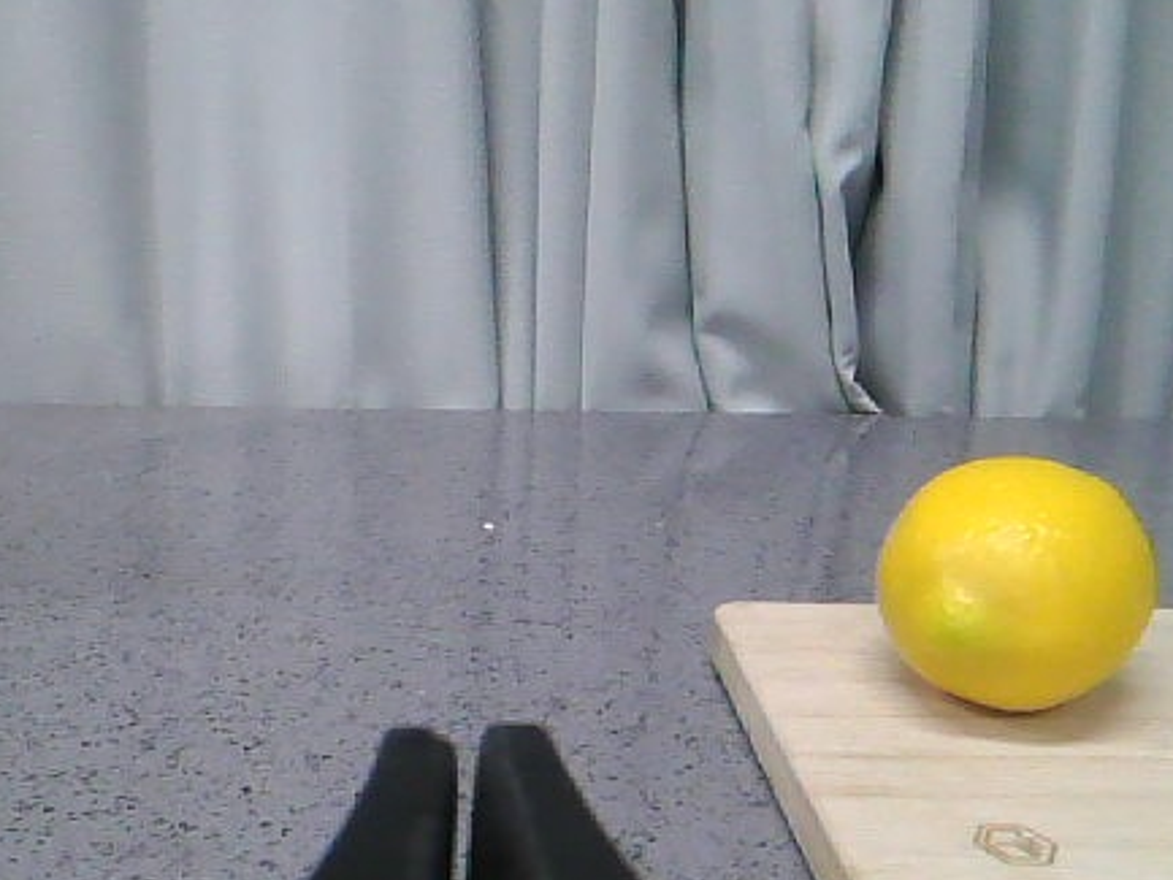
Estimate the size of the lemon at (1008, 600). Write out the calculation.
Actual size ≈ 7.0 cm
Edge pixels: (959, 699), (1074, 469)
Apparent size = √((1074 − 959)² + (699 − 469)²) = 257 px
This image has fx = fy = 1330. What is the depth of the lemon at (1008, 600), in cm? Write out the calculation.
Distance = focal length × actual size / apparent size = 1330 × 7.0 / 257 = 36.2 cm
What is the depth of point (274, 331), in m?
0.741
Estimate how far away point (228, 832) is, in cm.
32.8
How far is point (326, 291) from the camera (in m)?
0.735
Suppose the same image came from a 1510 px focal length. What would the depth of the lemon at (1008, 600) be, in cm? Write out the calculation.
Distance = focal length × actual size / apparent size = 1510 × 7.0 / 257 = 41.1 cm
